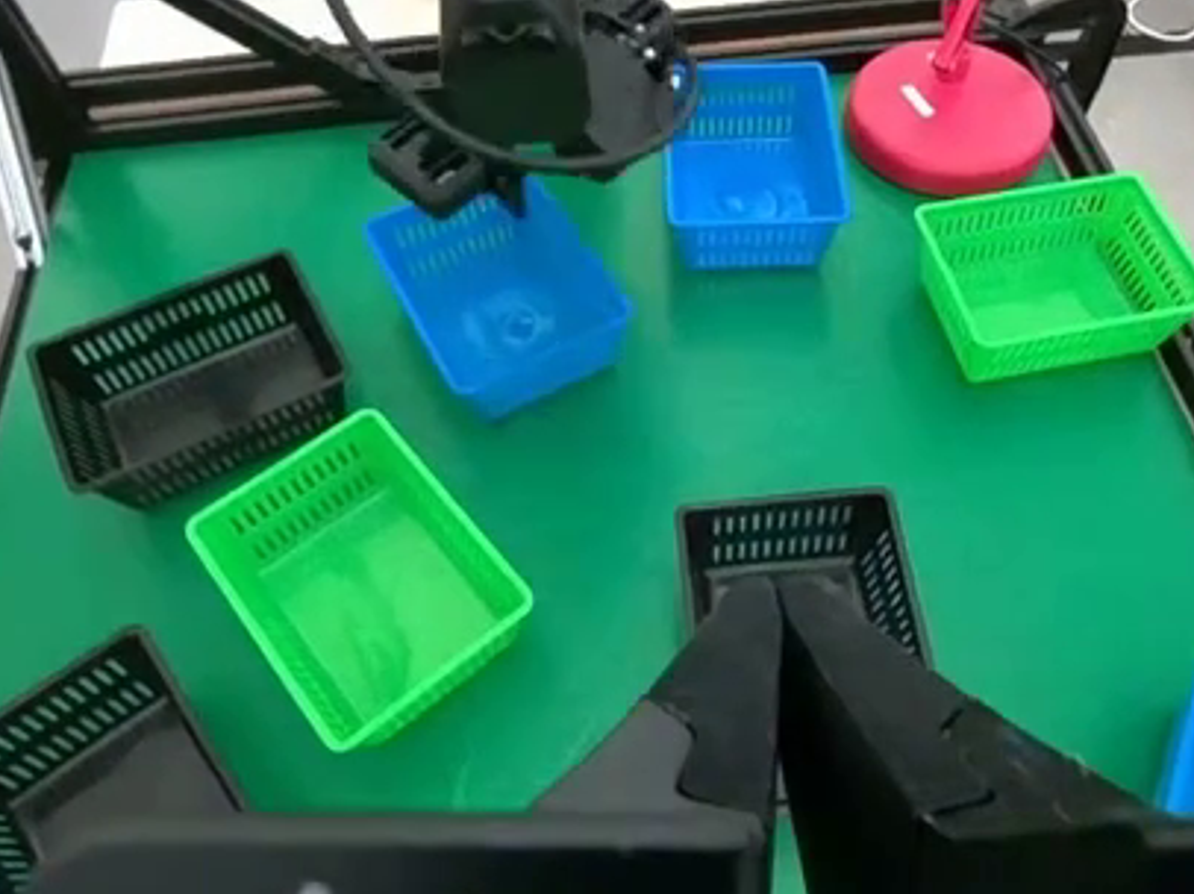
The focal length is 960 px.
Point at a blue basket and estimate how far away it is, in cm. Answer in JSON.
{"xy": [754, 157], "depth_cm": 68.6}
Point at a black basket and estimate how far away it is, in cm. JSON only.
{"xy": [186, 386], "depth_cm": 58.2}
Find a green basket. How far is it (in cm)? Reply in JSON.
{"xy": [374, 592], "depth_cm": 51.4}
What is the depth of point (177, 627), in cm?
50.5
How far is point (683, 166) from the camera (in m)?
0.679
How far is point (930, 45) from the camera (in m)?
0.713
